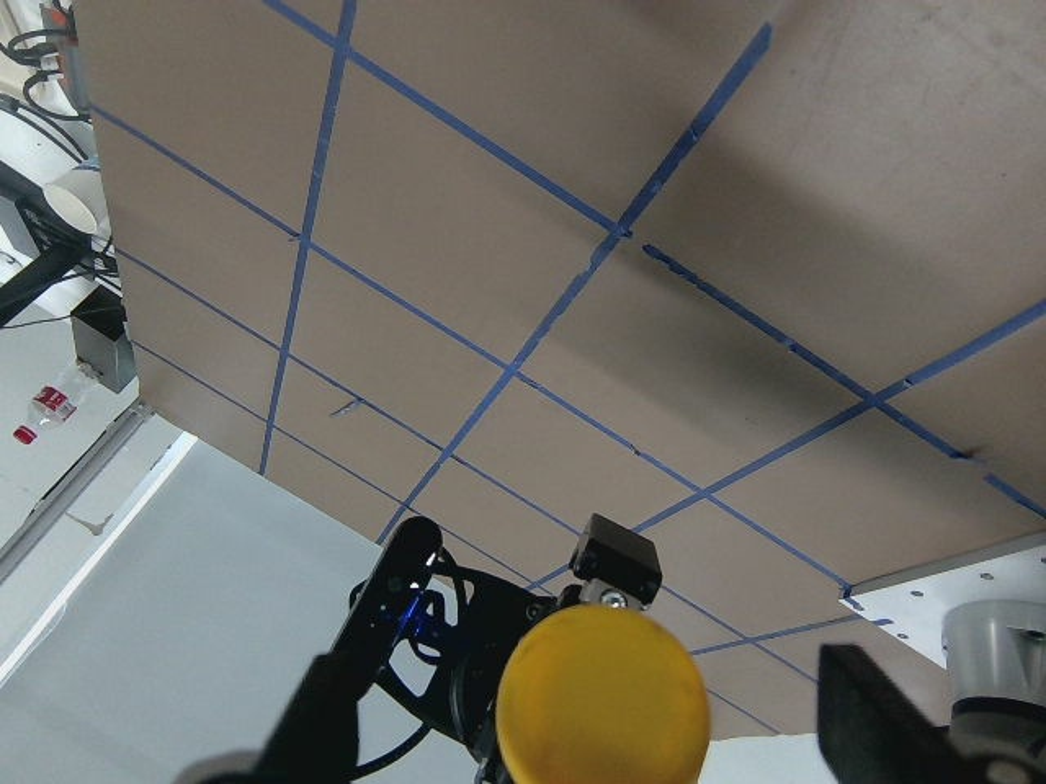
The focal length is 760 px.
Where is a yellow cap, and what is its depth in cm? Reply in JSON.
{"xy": [600, 693], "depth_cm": 13.0}
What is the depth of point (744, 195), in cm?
50.2
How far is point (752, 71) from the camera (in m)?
0.437
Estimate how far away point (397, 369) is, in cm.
85.8
